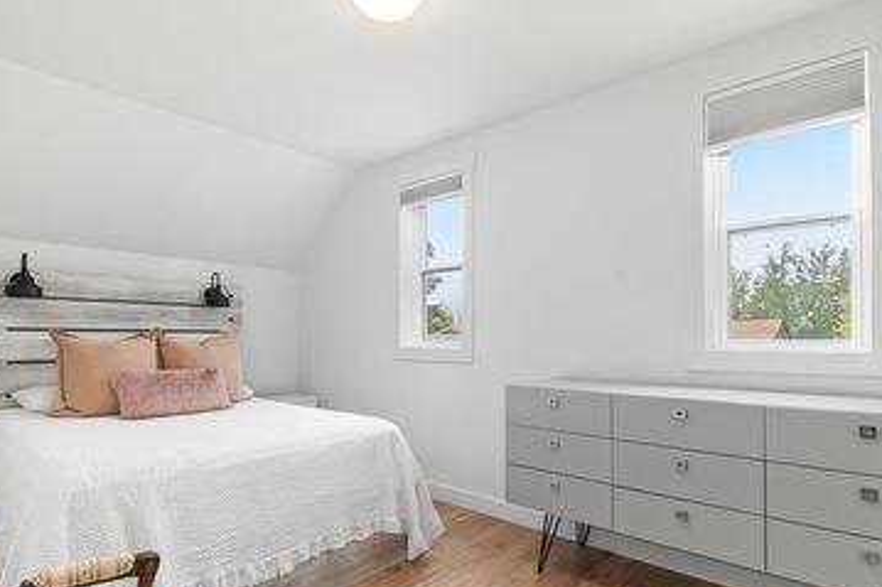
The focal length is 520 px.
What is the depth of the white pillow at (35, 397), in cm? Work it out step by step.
Endpoints: (11, 399), (60, 399)
Physical size ~ 28.1 cm
Size in the image = 60 - 11 = 49 px
Distance from the camera = focal length * physical size / size in the image = 520 * 28.1 / 49 = 298.2 cm
